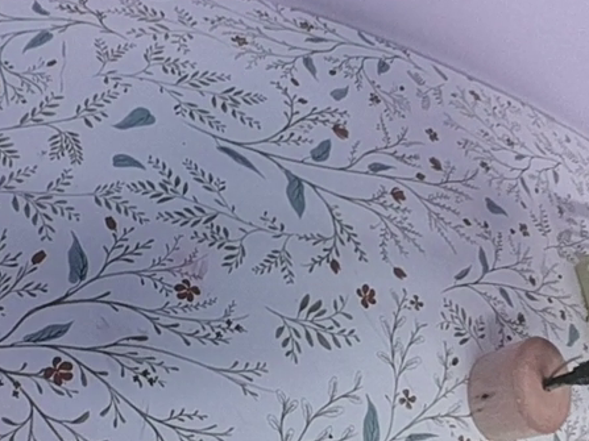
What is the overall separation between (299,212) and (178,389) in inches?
6.02

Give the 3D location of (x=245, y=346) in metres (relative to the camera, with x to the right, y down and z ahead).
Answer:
(-0.029, 0.076, 0.262)

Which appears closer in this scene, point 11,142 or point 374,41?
point 11,142

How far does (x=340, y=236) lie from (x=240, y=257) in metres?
0.082

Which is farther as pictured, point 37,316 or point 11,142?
point 11,142

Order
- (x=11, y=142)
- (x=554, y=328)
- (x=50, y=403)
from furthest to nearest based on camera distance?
(x=554, y=328), (x=11, y=142), (x=50, y=403)

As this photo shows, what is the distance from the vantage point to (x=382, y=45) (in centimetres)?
49.4

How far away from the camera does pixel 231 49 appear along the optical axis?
0.385 meters

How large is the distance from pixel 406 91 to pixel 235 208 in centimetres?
26.3

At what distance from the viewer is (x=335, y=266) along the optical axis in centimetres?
31.7

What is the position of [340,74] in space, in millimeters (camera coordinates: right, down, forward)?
(46, -145, 430)

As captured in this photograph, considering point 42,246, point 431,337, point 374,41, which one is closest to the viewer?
point 42,246

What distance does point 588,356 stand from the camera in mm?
398

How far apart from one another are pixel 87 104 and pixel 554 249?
1.591ft

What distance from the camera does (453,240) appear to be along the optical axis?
38.2 cm

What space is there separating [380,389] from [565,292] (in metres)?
0.281

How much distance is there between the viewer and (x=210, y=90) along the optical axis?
350mm

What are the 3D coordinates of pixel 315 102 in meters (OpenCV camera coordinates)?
(0.019, -0.106, 0.394)

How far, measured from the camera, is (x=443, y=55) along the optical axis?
55.8cm

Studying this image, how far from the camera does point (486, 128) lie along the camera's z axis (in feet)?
1.655

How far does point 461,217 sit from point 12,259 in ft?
1.202

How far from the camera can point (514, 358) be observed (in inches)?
11.27

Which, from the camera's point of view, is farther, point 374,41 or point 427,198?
point 374,41
